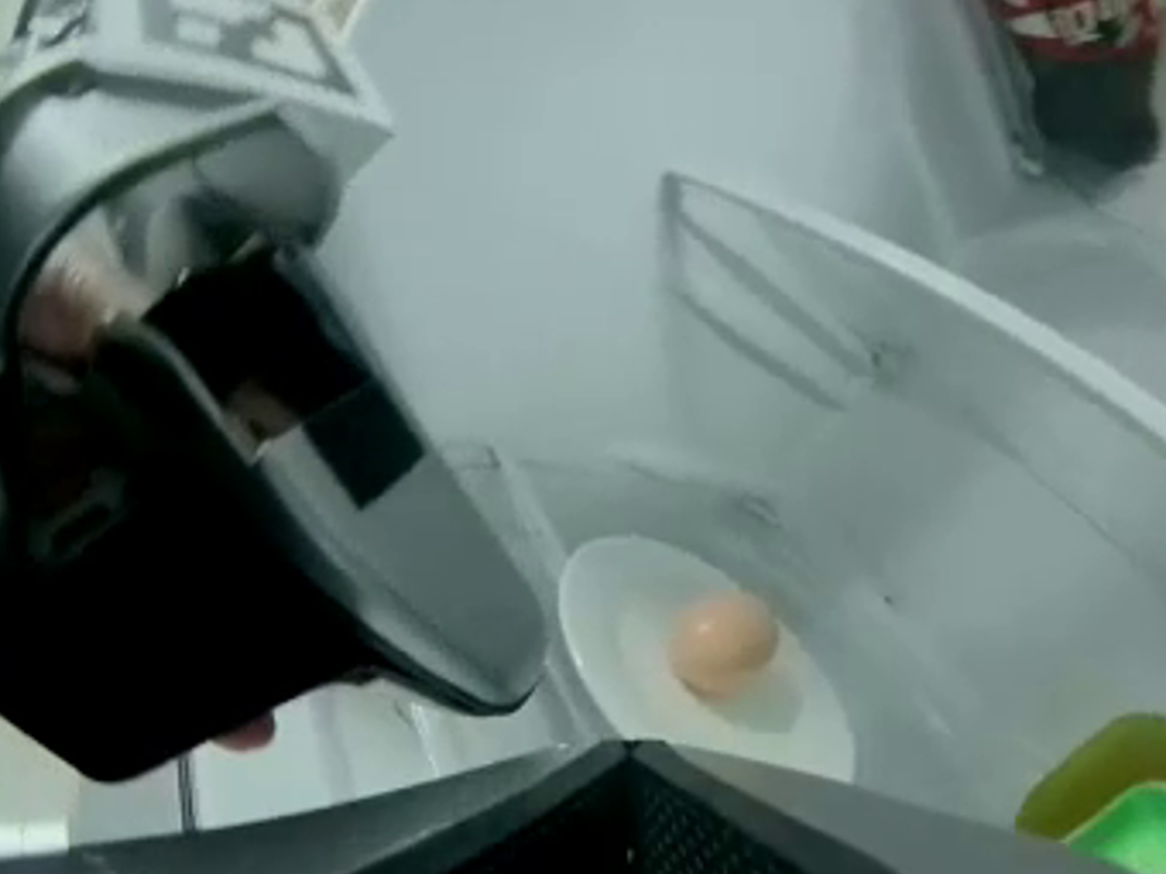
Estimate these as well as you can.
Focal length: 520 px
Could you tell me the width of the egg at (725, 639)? Roughly 1.8 in.
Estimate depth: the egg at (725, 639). Roughly 7.7 in from the viewpoint.
